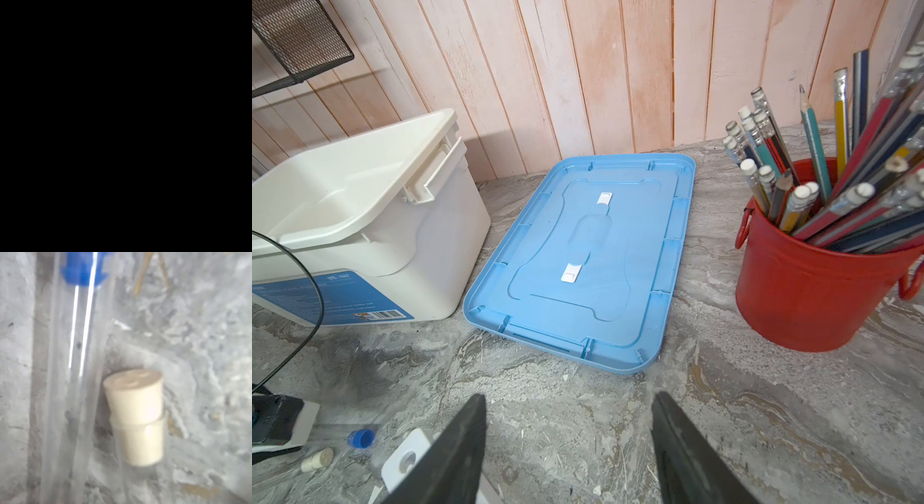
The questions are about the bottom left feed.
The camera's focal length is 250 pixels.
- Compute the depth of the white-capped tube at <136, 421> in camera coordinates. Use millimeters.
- 67 mm
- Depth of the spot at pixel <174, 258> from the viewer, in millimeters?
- 70 mm
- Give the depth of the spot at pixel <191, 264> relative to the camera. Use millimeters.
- 70 mm
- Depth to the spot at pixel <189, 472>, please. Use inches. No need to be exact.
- 4 in
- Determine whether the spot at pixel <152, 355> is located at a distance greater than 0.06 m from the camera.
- yes
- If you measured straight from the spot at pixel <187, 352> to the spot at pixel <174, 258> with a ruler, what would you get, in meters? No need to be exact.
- 0.02 m
